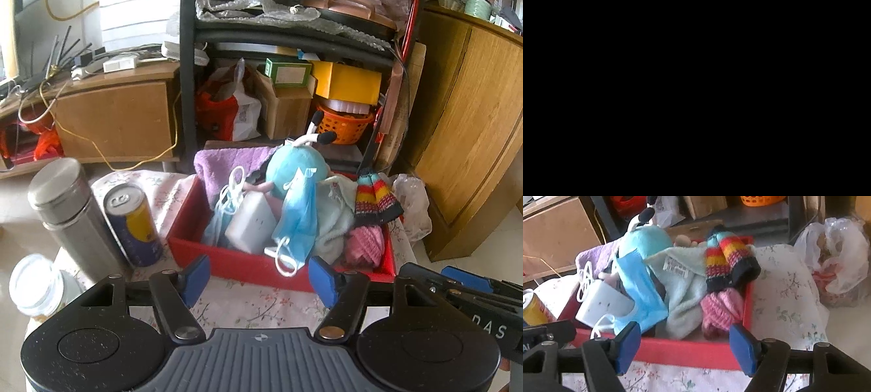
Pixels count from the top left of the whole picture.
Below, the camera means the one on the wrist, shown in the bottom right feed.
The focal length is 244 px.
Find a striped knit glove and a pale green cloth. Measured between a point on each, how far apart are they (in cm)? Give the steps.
Striped knit glove: pixel (728, 257), depth ≈ 28.3 cm
Pale green cloth: pixel (683, 286), depth ≈ 30.5 cm
Gap across the image ≈ 6.4 cm
Depth gap = 30.5 − 28.3 = 2.2 cm
Straight-line distance = √(gap across the image² + depth gap²) = √(6.4² + 2.2²) = 6.8 cm
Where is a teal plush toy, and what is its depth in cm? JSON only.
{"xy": [647, 240], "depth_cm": 30.9}
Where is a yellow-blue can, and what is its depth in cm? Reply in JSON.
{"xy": [529, 306], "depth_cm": 31.5}
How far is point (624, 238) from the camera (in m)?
0.324
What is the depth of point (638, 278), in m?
0.287
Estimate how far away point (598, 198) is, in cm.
64.2
